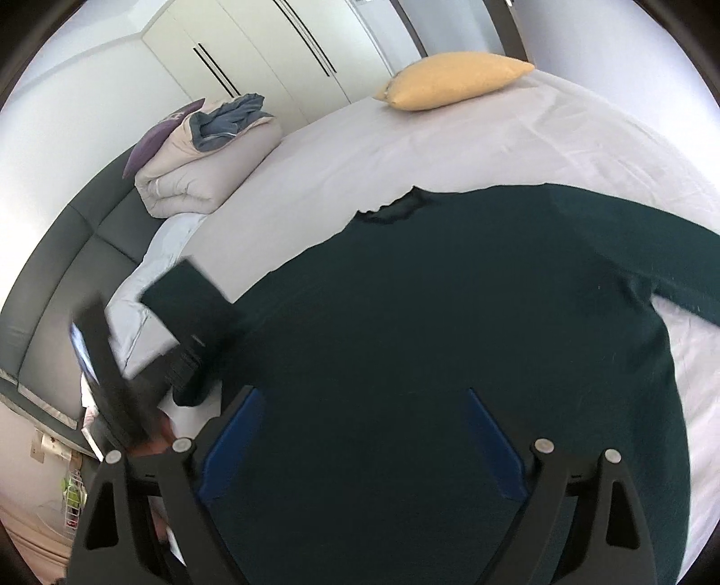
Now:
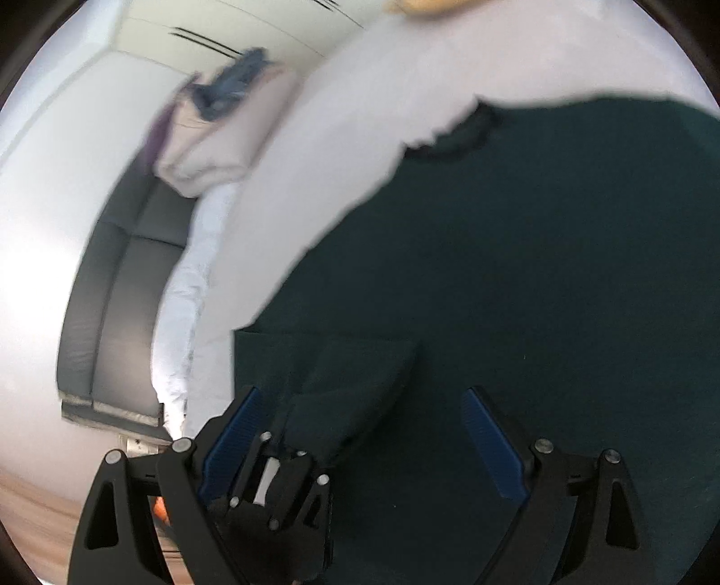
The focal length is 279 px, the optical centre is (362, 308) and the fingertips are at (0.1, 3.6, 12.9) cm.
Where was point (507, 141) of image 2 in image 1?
[427, 214]
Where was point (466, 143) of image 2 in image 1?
[398, 214]
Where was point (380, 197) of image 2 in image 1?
[333, 241]
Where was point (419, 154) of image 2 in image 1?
[365, 216]
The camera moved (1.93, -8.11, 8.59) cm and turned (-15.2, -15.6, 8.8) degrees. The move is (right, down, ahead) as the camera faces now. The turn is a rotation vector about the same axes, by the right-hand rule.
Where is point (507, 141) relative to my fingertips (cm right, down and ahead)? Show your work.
In image 1: (427, 214)
Lens distortion: too large to triangulate
Depth by eye ~ 15.4 cm
Right of the camera ~ 10.5 cm
Down from the camera ~ -12.1 cm
From the fingertips = (right, down, depth) - fingertips = (10.5, -12.1, 15.4) - (0.1, 3.6, 12.9) = (10.4, -15.7, 2.5) cm
If I closed now, would that point be between the fingertips? no
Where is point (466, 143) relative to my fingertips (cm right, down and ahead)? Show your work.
In image 1: (398, 214)
Lens distortion: too large to triangulate
Depth by eye ~ 18.4 cm
Right of the camera ~ 8.4 cm
Down from the camera ~ -13.3 cm
From the fingertips = (right, down, depth) - fingertips = (8.4, -13.3, 18.4) - (0.1, 3.6, 12.9) = (8.3, -16.9, 5.5) cm
If I closed now, would that point be between the fingertips? no
